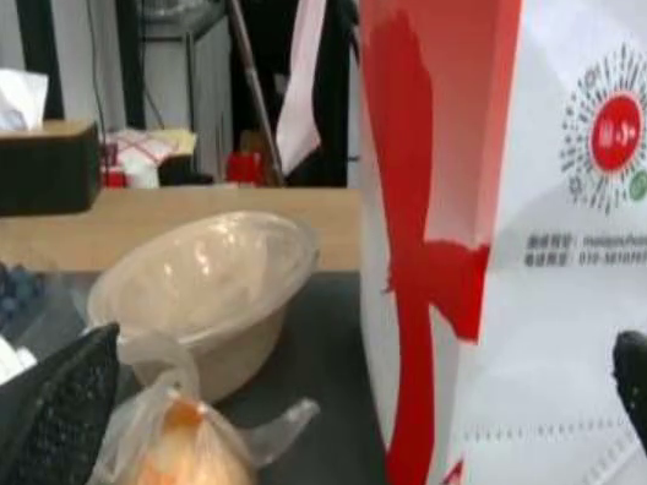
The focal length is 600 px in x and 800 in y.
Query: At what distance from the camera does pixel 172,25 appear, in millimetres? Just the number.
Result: 1901
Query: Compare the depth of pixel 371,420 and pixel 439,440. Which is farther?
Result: pixel 371,420
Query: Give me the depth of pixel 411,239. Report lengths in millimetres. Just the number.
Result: 291
